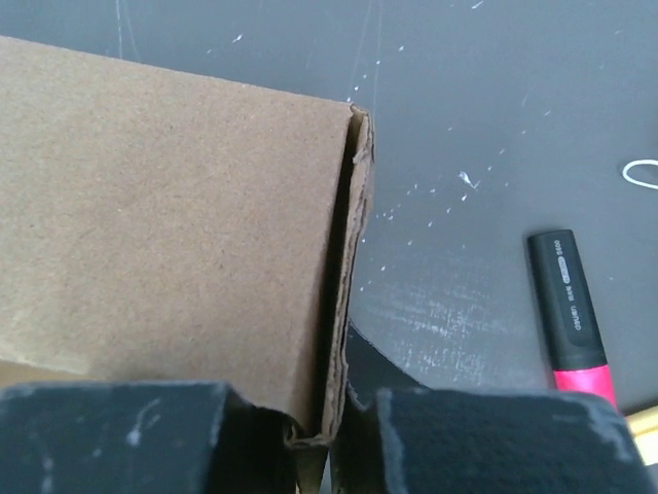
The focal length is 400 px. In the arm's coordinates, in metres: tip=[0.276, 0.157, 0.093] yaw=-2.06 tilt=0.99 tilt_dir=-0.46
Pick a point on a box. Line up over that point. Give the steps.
Box: pixel (186, 210)
Spot straight below the gripper: (318, 305)
Error right in the image ≈ -0.020 m
Error up in the image ≈ 0.019 m
Image right, in the arm's axes = (cos(yaw), sin(yaw)) = (cos(-2.06), sin(-2.06)) = (-0.470, -0.883)
Image up, in the arm's axes = (-sin(yaw), cos(yaw)) = (0.883, -0.470)
Move = error right × image right + error up × image up = -0.020 × (-0.470, -0.883) + 0.019 × (0.883, -0.470) = (0.026, 0.009) m
New position = tip + move = (0.276, 0.157) + (0.026, 0.009) = (0.302, 0.166) m
Length of the move = √(0.026² + 0.009²) = 0.028 m
Lined up before moving (within 0.02 m)? 0.028 ≥ 0.02, so no
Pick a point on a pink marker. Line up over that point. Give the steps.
Pink marker: pixel (579, 362)
Spot straight below the gripper: (318, 305)
Error right in the image ≈ 0.131 m
Error up in the image ≈ -0.030 m
Image right, in the arm's axes = (cos(yaw), sin(yaw)) = (cos(-2.06), sin(-2.06)) = (-0.470, -0.883)
Image up, in the arm's axes = (-sin(yaw), cos(yaw)) = (0.883, -0.470)
Move = error right × image right + error up × image up = 0.131 × (-0.470, -0.883) + (-0.030) × (0.883, -0.470) = (-0.088, -0.102) m
New position = tip + move = (0.276, 0.157) + (-0.088, -0.102) = (0.188, 0.055) m
Length of the move = √((-0.088)² + (-0.102)²) = 0.135 m
Lined up before moving (within 0.02 m)? 0.135 ≥ 0.02, so no
